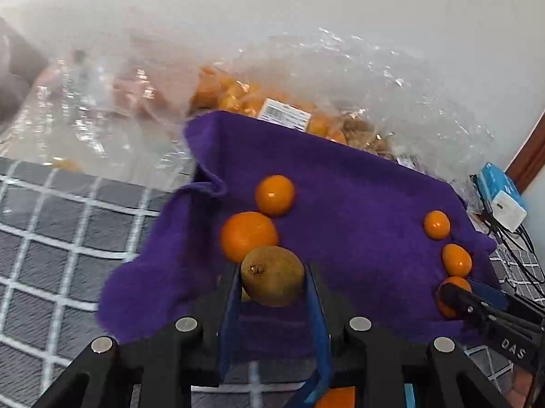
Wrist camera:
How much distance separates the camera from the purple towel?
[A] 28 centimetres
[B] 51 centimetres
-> A
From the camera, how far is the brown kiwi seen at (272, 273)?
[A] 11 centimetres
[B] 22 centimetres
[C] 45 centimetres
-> A
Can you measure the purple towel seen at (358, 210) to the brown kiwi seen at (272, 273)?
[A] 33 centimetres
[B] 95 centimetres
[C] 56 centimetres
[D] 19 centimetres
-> D
